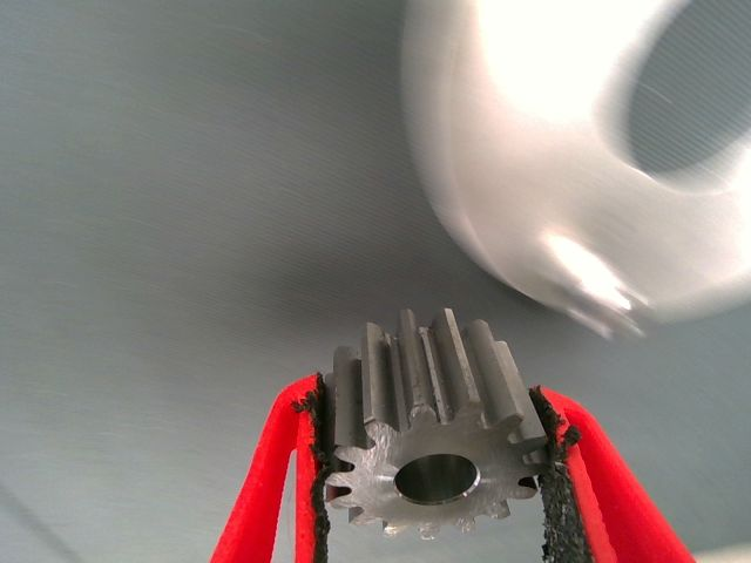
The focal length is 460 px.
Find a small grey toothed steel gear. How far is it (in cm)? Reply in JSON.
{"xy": [437, 439], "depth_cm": 7.6}
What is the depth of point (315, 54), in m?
0.099
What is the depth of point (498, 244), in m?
0.120
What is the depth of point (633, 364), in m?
0.159
